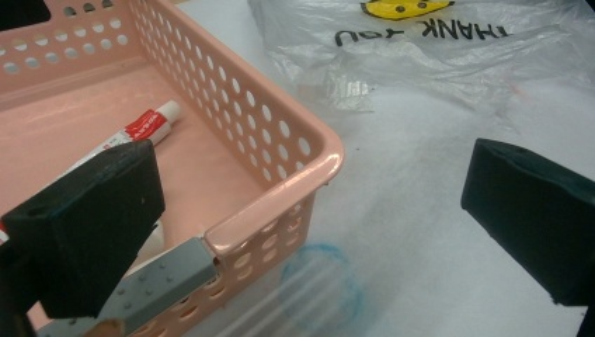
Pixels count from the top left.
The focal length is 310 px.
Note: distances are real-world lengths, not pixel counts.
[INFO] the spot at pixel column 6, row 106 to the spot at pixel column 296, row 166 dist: 10.5in
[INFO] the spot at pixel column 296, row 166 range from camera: 6.1in
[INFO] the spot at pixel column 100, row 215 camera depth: 2.4in
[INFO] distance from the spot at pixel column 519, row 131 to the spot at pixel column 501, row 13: 9.8in
